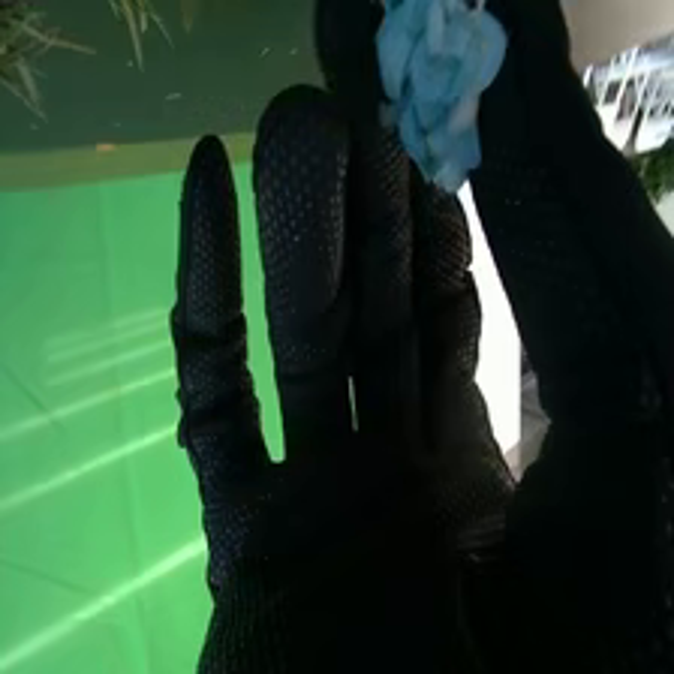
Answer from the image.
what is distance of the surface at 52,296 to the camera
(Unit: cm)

Close to 64.5 centimeters.

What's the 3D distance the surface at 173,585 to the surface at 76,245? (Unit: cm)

About 46.4 centimeters apart.

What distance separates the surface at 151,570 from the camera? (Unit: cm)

Its depth is about 76.3 centimeters.

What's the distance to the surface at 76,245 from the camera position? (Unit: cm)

Somewhere near 66.0 centimeters.

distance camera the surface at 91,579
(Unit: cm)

About 70.7 centimeters.

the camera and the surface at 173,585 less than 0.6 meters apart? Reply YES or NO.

NO

